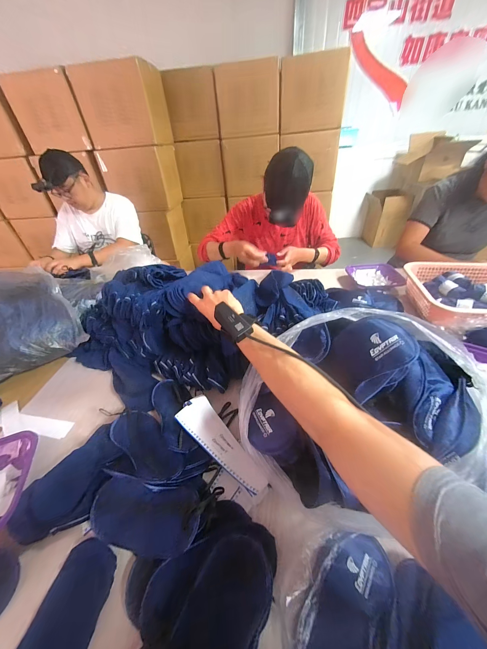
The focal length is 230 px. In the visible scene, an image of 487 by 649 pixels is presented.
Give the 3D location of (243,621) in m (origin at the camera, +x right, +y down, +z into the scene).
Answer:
(0.000, 0.350, 0.276)

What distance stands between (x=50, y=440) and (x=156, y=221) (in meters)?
1.99

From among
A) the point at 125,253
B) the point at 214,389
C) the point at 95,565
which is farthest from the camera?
the point at 125,253

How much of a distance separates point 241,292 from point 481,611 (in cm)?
52.2

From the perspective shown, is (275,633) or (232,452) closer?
(275,633)

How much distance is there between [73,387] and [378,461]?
69.7cm

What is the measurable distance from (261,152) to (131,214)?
1.33 metres

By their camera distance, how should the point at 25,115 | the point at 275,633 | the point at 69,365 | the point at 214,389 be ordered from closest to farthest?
the point at 275,633
the point at 214,389
the point at 69,365
the point at 25,115

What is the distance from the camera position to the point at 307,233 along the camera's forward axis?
116.8 centimetres

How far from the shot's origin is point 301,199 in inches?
34.55

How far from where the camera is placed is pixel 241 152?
6.888ft

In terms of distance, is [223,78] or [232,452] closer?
[232,452]

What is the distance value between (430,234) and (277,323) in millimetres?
1094

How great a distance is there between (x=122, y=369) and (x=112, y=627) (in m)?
0.43

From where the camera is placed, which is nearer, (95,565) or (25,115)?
(95,565)

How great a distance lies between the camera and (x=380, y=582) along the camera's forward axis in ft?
1.02

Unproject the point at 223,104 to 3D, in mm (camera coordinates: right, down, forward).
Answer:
(-168, -1821, 1931)

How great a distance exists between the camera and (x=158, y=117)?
5.534ft

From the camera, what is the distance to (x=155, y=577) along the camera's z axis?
32.0cm

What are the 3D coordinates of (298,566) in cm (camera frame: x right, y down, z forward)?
(7.4, 32.4, 31.3)

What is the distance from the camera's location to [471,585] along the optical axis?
0.494ft

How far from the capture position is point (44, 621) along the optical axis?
0.31m

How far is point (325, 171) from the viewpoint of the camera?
208.3 centimetres
